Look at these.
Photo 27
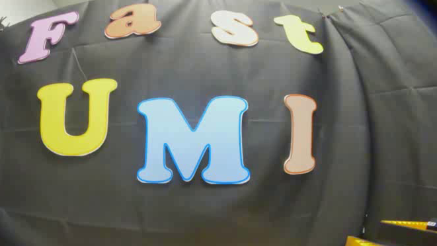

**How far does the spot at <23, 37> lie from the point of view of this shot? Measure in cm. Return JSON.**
{"answer_cm": 74.1}

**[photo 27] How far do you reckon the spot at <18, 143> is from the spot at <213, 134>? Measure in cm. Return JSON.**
{"answer_cm": 90.2}

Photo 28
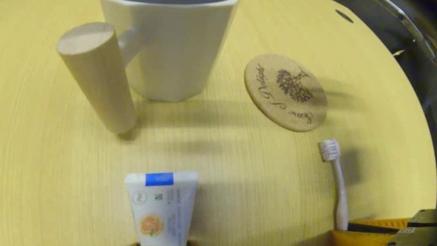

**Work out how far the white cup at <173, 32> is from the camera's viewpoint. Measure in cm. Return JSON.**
{"answer_cm": 11.2}

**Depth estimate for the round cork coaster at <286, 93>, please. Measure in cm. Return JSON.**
{"answer_cm": 22.7}

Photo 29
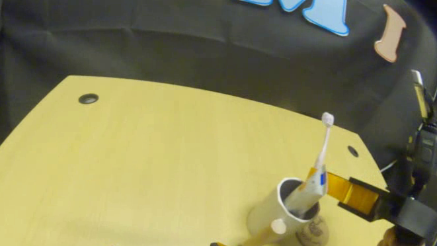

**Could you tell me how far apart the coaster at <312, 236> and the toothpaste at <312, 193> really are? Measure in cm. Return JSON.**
{"answer_cm": 20.3}

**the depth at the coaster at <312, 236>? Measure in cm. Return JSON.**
{"answer_cm": 37.4}

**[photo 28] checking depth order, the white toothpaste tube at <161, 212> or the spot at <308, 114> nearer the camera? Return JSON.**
{"answer": "white toothpaste tube at <161, 212>"}

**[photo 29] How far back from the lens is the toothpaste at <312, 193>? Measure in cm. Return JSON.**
{"answer_cm": 27.2}

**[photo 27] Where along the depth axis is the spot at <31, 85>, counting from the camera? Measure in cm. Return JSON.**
{"answer_cm": 71.2}

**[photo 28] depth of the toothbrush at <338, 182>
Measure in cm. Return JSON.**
{"answer_cm": 19.9}

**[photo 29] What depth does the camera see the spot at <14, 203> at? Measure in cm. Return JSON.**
{"answer_cm": 22.3}

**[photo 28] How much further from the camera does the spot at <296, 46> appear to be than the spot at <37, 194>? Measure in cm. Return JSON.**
{"answer_cm": 15.7}

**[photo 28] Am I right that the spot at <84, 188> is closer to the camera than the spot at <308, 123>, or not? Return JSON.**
{"answer": true}

